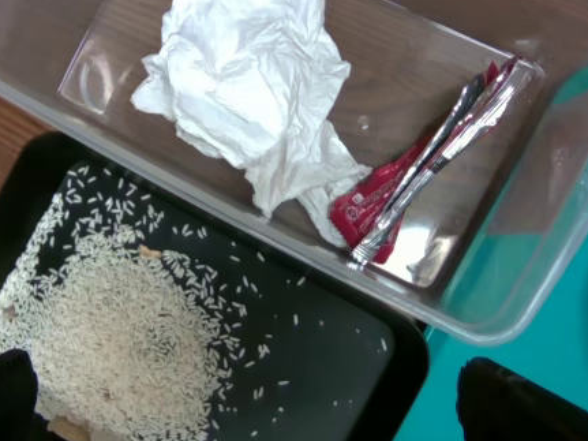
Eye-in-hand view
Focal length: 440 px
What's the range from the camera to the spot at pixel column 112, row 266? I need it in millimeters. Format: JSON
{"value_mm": 290}

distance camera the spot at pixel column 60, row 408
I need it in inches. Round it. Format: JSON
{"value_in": 11}

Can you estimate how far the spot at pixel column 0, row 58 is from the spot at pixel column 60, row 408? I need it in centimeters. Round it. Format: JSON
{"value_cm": 23}

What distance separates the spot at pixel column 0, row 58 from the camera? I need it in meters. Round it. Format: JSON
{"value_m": 0.24}

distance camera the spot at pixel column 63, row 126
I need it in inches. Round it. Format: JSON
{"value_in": 8}

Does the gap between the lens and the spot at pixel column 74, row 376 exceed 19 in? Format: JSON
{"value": false}

